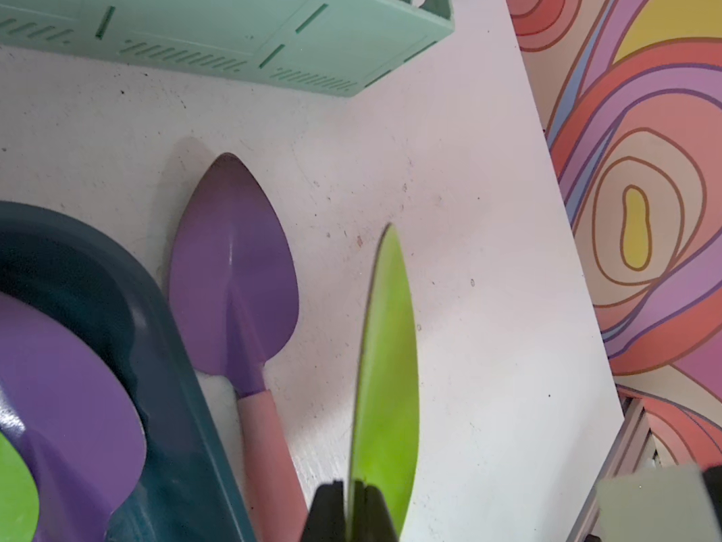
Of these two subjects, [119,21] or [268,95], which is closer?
[119,21]

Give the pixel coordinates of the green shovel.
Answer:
(384, 348)

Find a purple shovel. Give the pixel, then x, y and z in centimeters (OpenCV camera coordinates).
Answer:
(233, 276), at (-6.6, 0.2, 22.9)

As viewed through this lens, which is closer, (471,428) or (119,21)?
(119,21)

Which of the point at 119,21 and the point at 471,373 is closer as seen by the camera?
the point at 119,21

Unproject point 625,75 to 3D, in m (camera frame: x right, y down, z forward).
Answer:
(0.283, -0.198, 0.493)

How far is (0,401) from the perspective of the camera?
6.27 inches

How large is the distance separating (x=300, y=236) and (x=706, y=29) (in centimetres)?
44.6

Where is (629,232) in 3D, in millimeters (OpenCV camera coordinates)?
(314, -43, 546)

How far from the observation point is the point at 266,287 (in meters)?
0.24

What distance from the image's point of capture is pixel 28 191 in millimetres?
178

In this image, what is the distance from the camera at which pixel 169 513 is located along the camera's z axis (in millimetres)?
196

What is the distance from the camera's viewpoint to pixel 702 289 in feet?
1.69

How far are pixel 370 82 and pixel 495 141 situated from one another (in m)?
0.19

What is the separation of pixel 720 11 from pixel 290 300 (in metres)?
0.48

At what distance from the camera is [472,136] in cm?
40.7

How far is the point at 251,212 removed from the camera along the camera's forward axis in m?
0.23

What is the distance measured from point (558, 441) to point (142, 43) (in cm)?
45.5

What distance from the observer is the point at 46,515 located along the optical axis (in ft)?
0.55
